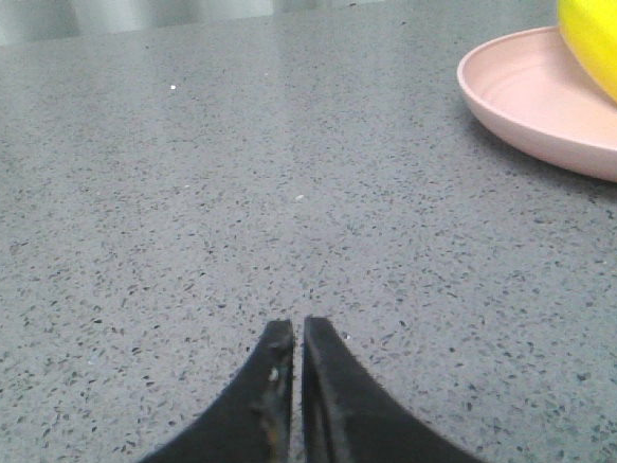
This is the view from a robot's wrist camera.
Input: After spinning the image a full circle, would the banana at (595, 27) lie right or left of centre?
Output: right
Input: Looking through the wrist camera, on which side of the gripper would you not find the banana at (595, 27): left or right?
Output: left
